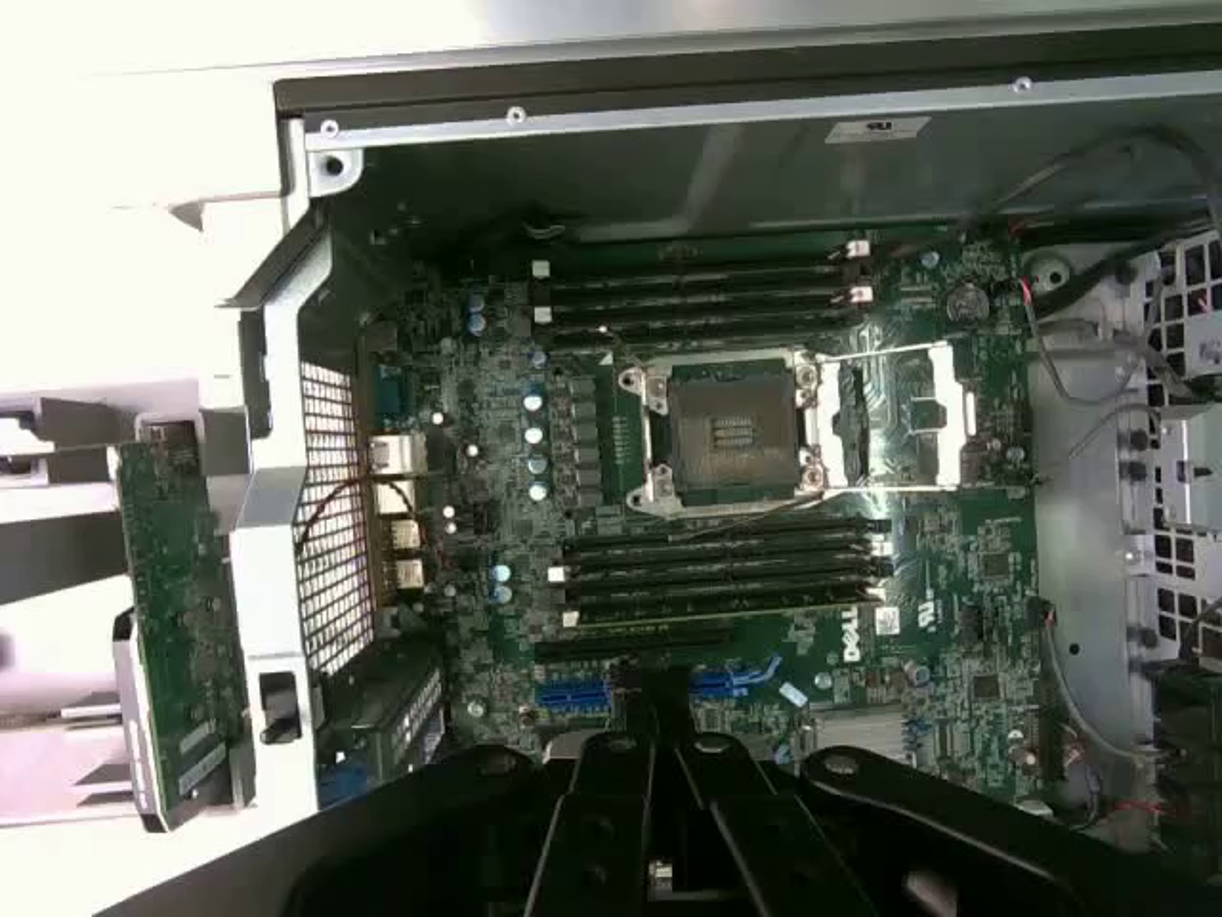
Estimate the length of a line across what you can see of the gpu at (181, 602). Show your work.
Physical span ≈ 16.3 cm
Edges: (168, 425), (198, 810)
Span in pixels = √((198 − 168)² + (810 − 425)²) = 386 px
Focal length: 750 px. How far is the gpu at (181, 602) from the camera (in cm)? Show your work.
Distance = focal length × physical span ÷ span in pixels = 750 × 16.3 ÷ 386 = 31.7 cm
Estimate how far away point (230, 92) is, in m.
0.20
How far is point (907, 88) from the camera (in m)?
0.20
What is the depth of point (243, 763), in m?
0.34
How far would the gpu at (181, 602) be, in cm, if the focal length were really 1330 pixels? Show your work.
Distance = focal length × physical span ÷ span in pixels = 1330 × 16.3 ÷ 386 = 56.2 cm
